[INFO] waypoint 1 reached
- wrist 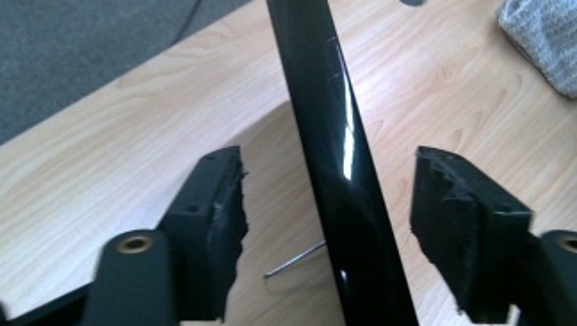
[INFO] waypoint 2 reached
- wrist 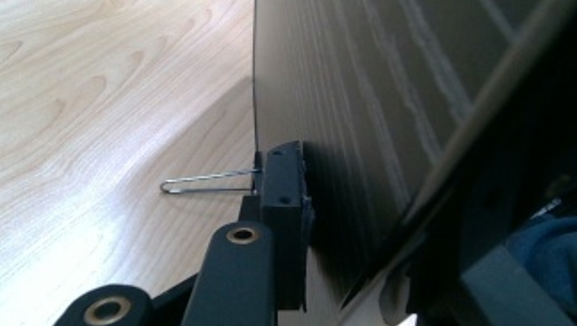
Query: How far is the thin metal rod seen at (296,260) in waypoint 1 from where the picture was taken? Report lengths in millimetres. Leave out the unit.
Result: 351
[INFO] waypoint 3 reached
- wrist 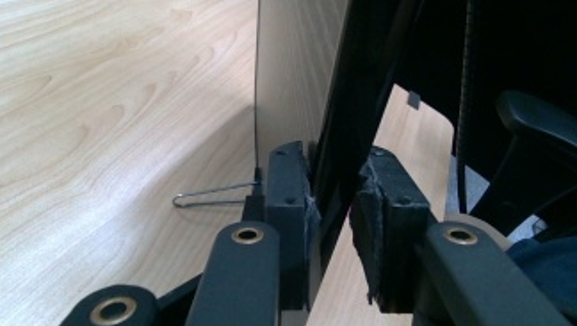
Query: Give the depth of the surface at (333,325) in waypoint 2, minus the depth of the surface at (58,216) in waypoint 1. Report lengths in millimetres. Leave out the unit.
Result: -242
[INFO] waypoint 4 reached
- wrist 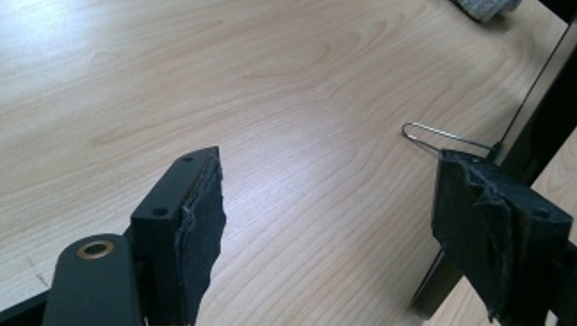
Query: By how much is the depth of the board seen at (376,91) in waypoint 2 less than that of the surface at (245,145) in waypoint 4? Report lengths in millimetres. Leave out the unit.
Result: 193
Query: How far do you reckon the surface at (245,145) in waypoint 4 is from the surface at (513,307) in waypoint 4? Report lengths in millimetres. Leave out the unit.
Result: 204
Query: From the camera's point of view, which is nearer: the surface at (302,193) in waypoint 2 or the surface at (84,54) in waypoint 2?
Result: surface at (302,193) in waypoint 2
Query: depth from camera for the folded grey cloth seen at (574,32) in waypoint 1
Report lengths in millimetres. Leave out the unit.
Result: 424
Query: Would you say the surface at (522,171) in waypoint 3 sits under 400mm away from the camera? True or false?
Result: false
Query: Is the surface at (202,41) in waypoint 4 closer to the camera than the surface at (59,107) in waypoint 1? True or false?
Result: true
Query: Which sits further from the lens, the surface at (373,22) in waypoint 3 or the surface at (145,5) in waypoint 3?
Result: surface at (145,5) in waypoint 3
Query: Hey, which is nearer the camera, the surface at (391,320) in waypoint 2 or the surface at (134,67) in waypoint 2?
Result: surface at (391,320) in waypoint 2
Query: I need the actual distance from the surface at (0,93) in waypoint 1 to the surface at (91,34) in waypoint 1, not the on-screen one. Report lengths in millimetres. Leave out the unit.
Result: 268
